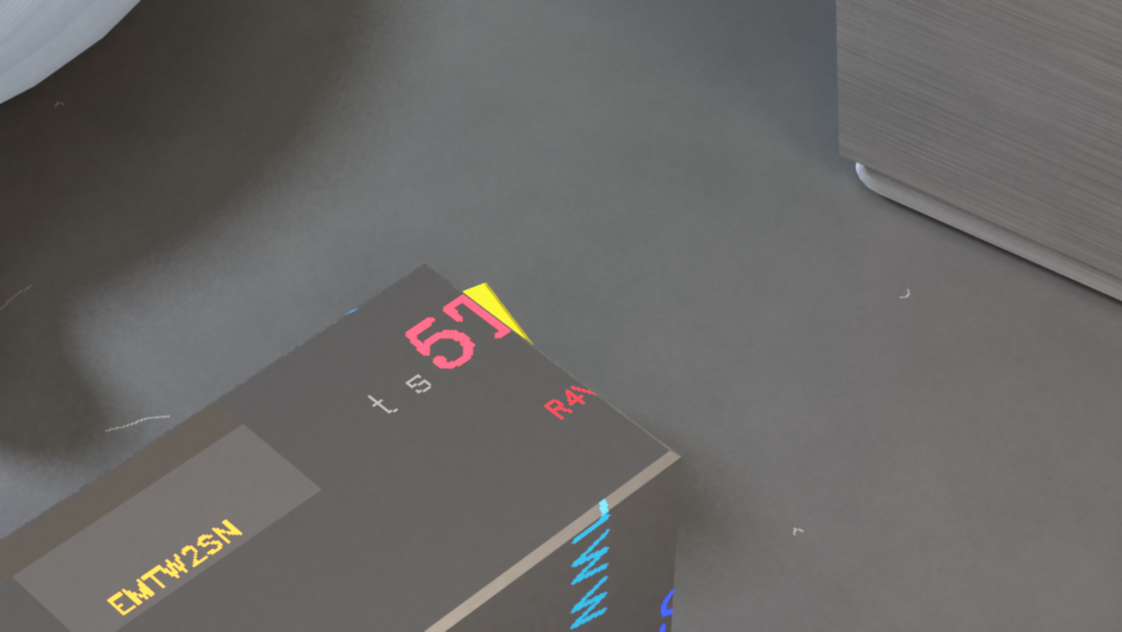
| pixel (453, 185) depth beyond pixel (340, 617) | 30.5 centimeters |
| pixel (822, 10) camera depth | 60.3 centimeters |
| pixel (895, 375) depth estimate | 53.0 centimeters |
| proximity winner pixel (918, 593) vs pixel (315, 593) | pixel (315, 593) |
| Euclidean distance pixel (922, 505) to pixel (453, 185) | 11.6 centimeters |
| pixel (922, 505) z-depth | 50.8 centimeters |
